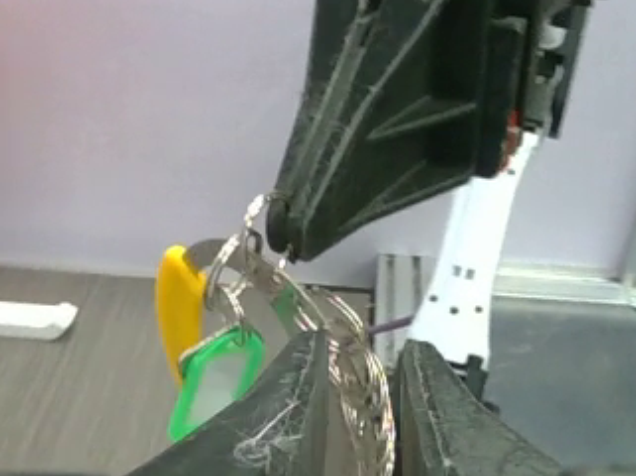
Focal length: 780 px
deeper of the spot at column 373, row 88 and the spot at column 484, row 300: the spot at column 484, row 300
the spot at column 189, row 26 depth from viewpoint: 75.5 cm
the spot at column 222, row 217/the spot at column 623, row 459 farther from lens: the spot at column 222, row 217
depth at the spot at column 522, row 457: 8.6 cm
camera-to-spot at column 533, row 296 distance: 84.8 cm
